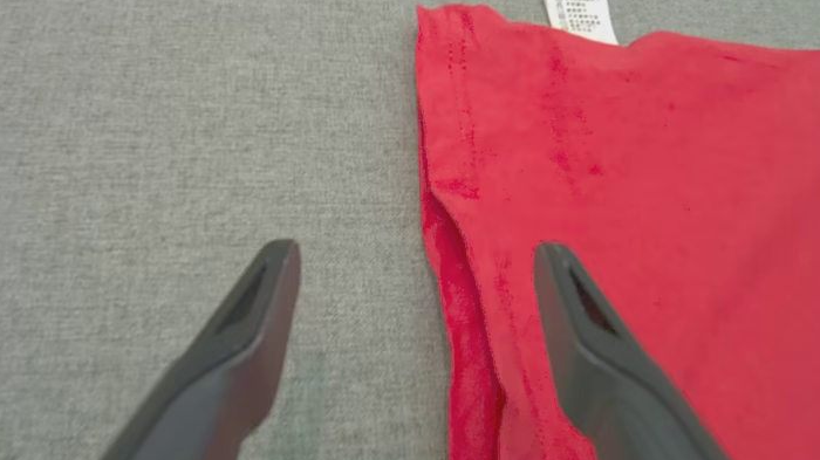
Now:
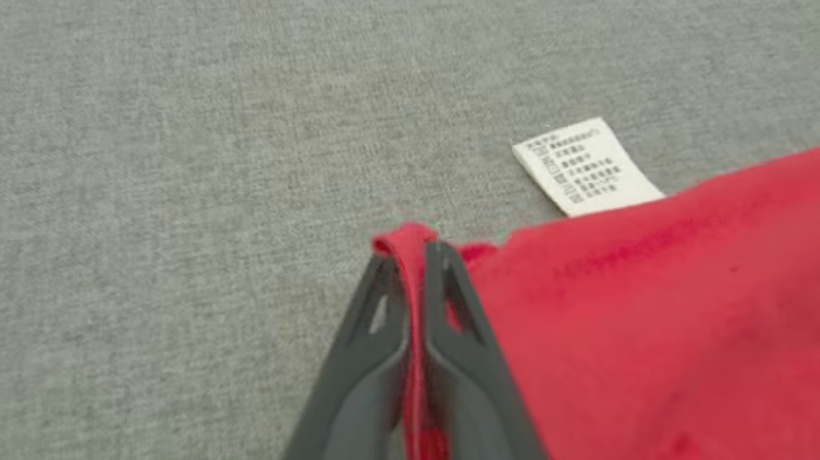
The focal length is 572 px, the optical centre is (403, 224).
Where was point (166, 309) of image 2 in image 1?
[305, 53]
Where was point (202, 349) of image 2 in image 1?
[324, 75]
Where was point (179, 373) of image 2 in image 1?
[311, 84]
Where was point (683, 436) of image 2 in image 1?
[590, 163]
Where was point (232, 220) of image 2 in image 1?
[346, 18]
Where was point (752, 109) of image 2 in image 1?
[684, 25]
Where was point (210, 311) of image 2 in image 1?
[330, 59]
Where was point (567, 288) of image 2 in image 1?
[541, 86]
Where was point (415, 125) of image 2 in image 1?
out of view
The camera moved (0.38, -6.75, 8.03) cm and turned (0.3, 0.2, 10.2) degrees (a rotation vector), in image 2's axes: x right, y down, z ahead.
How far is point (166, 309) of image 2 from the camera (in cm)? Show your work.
Same point in image 1: (305, 53)
Lens distortion: small
Without the rotation = (305, 53) rotated by (-0.3, -0.2, -10.2) degrees = (275, 76)
Disparity in y = 76 − 309 = -233 px
Pixels from centre = 76 − 224 = -148 px
Depth = (focal length × move down − pixels from centre × move ahead) / disparity = (572 × (-6.75) − (-148) × 8.03) / (-233) = (-3861 − (-1188.44)) / (-233) = -2672.56 / (-233) = 11.5 cm
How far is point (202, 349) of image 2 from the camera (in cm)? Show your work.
Same point in image 1: (324, 75)
Lens distortion: small
Without the rotation = (324, 75) rotated by (-0.3, -0.2, -10.2) degrees = (297, 95)
Disparity in y = 95 − 349 = -254 px
Pixels from centre = 95 − 224 = -129 px
Depth = (focal length × move down − pixels from centre × move ahead) / disparity = (572 × (-6.75) − (-129) × 8.03) / (-254) = (-3861 − (-1035.87)) / (-254) = -2825.13 / (-254) = 11.1 cm
